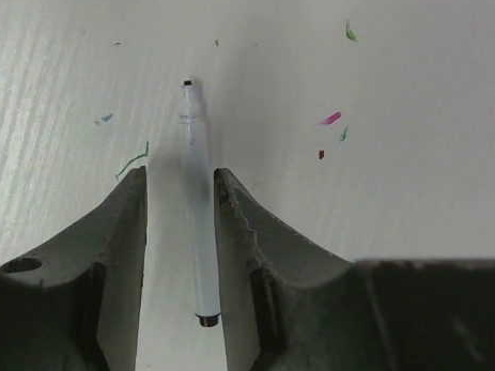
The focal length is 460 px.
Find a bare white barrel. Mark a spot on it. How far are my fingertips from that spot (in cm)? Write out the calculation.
Where the fingertips would meet: at (179, 177), depth ≈ 15.0 cm
Bare white barrel: at (198, 221), depth ≈ 16.2 cm
Ahead = object depth − fingertip depth = 16.2 − 15.0 = 1.2 cm
Right of the fingertips ≈ 0.6 cm
Down from the fingertips ≈ 1.7 cm
Straight-line distance = √(ahead² + right² + down²) = √(1.2² + 0.6² + 1.7²) = 2.2 cm
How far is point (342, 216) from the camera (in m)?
0.162
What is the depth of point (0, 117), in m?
0.158
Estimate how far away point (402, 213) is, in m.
0.161
